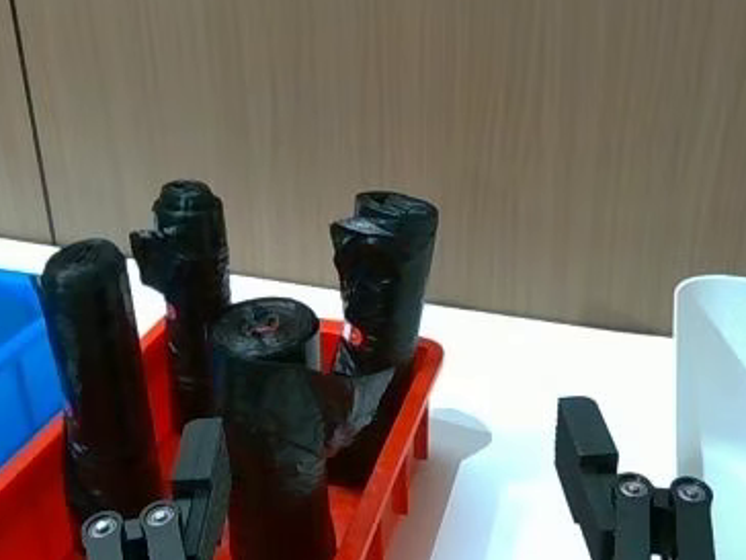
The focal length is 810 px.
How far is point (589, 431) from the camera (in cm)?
15.1
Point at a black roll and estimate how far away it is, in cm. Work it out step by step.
Pixel: (111, 464)
Edges: (62, 387), (143, 376)
Apparent size = √((143 - 62)² + (387 - 376)²) = 82 px
Physical size ≈ 3.7 cm
Depth = focal length × physical size / apparent size = 810 × 3.7 / 82 = 36.5 cm
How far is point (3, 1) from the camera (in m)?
0.686
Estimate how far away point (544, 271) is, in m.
0.622
